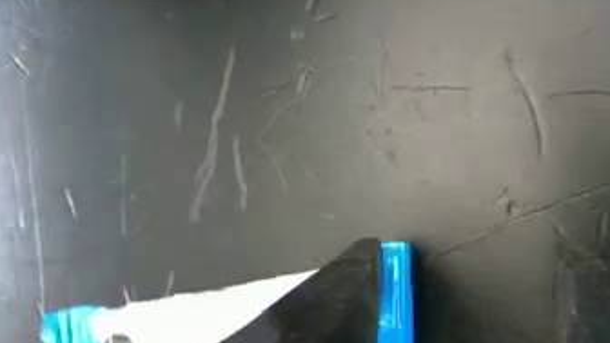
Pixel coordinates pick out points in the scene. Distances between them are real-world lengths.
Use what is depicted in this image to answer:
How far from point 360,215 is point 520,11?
4.8cm

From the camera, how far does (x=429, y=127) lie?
0.355 feet

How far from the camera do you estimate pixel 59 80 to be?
6.07 inches

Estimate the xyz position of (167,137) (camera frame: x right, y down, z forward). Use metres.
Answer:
(-0.030, -0.008, 0.138)

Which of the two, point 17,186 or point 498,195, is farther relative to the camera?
point 17,186

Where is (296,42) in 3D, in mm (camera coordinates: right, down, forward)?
(-1, -27, 123)

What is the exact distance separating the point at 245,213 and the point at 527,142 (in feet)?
0.196

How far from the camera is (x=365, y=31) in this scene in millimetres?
116

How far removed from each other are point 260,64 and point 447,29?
0.041 metres

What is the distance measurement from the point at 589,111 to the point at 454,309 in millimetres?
43

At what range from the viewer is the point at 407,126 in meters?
0.110

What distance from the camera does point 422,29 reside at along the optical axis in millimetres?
110

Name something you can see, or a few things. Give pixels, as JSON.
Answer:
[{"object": "white-and-blue candy", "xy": [204, 329]}]

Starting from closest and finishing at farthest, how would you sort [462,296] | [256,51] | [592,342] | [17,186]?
[592,342] → [462,296] → [256,51] → [17,186]

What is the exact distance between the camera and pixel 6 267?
16.0 centimetres

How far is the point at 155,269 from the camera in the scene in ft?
0.452

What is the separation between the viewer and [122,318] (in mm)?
124
